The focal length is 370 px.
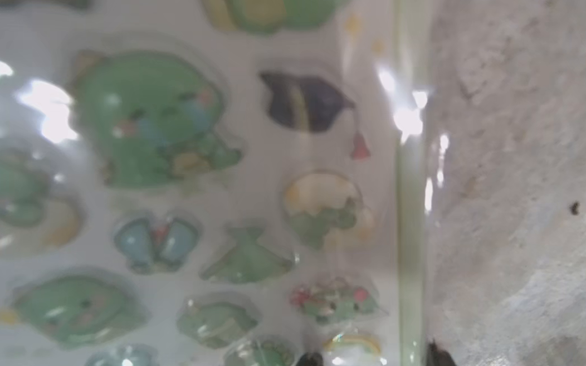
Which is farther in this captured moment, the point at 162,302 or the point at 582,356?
the point at 582,356

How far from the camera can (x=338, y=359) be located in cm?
10.3

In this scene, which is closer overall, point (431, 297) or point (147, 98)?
point (147, 98)

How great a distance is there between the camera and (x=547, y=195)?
0.082 meters

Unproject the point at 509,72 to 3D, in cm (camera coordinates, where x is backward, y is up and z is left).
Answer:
(-5.6, 1.7, -3.7)

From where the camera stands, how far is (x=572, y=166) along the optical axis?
76 millimetres

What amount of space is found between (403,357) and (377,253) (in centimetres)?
5.0

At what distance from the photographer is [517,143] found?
0.068 meters

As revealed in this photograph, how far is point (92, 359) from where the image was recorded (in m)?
0.083

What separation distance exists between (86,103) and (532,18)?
0.205 ft

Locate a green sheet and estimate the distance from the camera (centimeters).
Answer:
(144, 117), 5.3 centimeters

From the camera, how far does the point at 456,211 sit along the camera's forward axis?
78 mm

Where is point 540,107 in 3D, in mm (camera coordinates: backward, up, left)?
(-62, 13, -47)

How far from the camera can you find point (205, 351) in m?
0.089

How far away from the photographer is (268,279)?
0.253 feet

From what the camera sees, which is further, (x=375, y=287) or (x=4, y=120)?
(x=375, y=287)

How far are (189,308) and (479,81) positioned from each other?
6.5 cm
